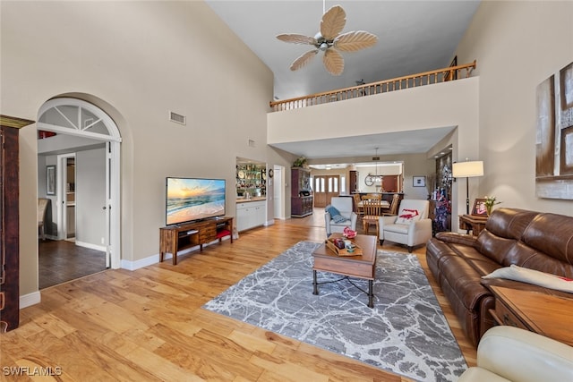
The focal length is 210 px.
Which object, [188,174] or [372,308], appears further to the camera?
[188,174]

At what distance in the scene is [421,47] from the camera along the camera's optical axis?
5.75m

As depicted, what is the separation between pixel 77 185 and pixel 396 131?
6904 millimetres

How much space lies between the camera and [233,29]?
5.19 m

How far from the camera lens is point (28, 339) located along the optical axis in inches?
68.7

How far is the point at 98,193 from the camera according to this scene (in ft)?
13.3

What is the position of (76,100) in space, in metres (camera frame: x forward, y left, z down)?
(2.76, 2.71, -1.17)

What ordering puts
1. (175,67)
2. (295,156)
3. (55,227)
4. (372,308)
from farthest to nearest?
(295,156) > (55,227) > (175,67) > (372,308)

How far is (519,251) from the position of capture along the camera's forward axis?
6.59 ft

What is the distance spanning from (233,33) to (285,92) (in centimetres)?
342

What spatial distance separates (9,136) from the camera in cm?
181

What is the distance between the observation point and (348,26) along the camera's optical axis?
493 cm

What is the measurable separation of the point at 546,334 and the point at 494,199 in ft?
9.80

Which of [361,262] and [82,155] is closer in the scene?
[361,262]

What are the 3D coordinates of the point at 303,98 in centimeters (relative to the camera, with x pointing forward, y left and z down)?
(618, -50, -266)

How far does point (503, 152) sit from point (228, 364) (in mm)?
4501

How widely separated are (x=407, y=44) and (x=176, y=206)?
22.2 ft

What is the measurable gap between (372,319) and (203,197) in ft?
11.2

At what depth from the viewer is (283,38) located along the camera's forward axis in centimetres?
269

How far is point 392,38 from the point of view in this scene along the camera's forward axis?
5.34 metres

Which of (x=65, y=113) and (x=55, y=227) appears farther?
(x=55, y=227)

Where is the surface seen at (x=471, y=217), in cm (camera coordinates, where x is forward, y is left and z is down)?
(340, -294, 43)

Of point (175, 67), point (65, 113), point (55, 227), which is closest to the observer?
point (65, 113)
